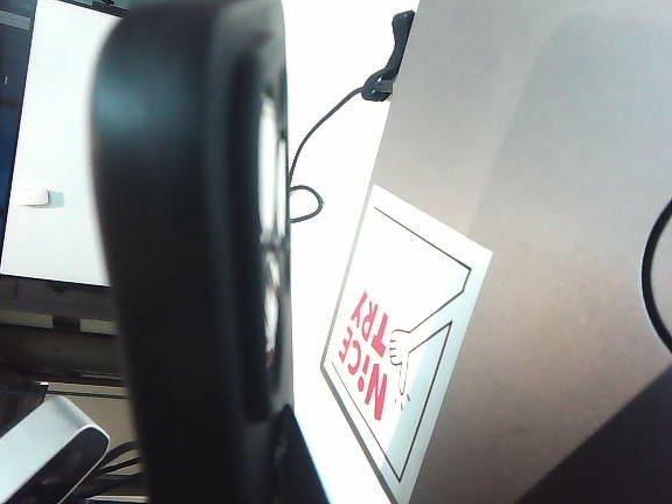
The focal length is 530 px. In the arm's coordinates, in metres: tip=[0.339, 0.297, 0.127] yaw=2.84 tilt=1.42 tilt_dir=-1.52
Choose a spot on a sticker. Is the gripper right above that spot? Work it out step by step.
Sticker: pixel (416, 273)
Spot straight below the gripper: (565, 471)
Gap right in the image: about -0.042 m
Gap up in the image: about 0.073 m
Image right, in the arm's axes = (cos(yaw), sin(yaw)) = (cos(2.84), sin(2.84)) = (-0.955, 0.297)
Image up, in the arm's axes = (-sin(yaw), cos(yaw)) = (-0.297, -0.955)
Move = gap right * image right + gap up * image up = -0.042 * (-0.955, 0.297) + 0.073 * (-0.297, -0.955) = (0.018, -0.082) m
Goal = tip + move = (0.339, 0.297) + (0.018, -0.082) = (0.357, 0.215) m
Length of the move = sqrt(0.018^2 + (-0.082)^2) = 0.084 m
Lined up (within 0.02 m)? 0.084 >= 0.02, so no
